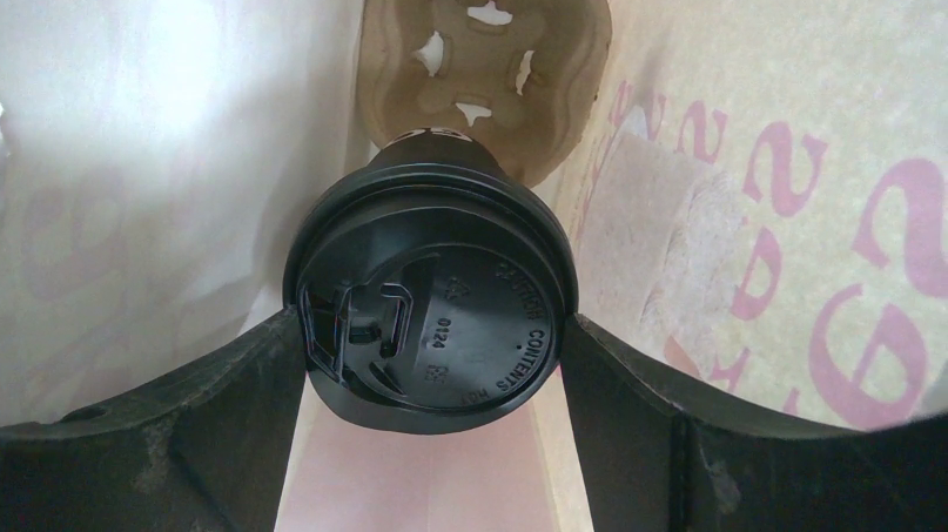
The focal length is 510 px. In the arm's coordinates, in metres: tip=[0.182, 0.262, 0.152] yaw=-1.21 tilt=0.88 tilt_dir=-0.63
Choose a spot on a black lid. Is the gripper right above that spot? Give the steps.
Black lid: pixel (430, 290)
Where the gripper would land: (433, 318)
Offset right in the picture ~ -0.007 m
Offset up in the picture ~ 0.015 m
Picture right, in the arm's axes = (cos(yaw), sin(yaw)) = (cos(-1.21), sin(-1.21)) = (0.353, -0.936)
Picture up, in the arm's axes = (-sin(yaw), cos(yaw)) = (0.936, 0.353)
Move = offset right * picture right + offset up * picture up = -0.007 * (0.353, -0.936) + 0.015 * (0.936, 0.353) = (0.012, 0.012) m
Target = tip + move = (0.182, 0.262) + (0.012, 0.012) = (0.194, 0.274) m
Distance to move = sqrt(0.012**2 + 0.012**2) = 0.017 m
Lined up (within 0.02 m)? 0.017 < 0.02, so yes
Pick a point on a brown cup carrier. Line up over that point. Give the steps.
Brown cup carrier: pixel (517, 21)
Where the gripper would land: (433, 318)
Offset right in the picture ~ 0.097 m
Offset up in the picture ~ 0.079 m
Picture right, in the arm's axes = (cos(yaw), sin(yaw)) = (cos(-1.21), sin(-1.21)) = (0.353, -0.936)
Picture up, in the arm's axes = (-sin(yaw), cos(yaw)) = (0.936, 0.353)
Move = offset right * picture right + offset up * picture up = 0.097 * (0.353, -0.936) + 0.079 * (0.936, 0.353) = (0.108, -0.063) m
Target = tip + move = (0.182, 0.262) + (0.108, -0.063) = (0.290, 0.199) m
Distance to move = sqrt(0.108**2 + (-0.063)**2) = 0.125 m
Lined up before the move (within 0.02 m)? 0.125 >= 0.02, so no
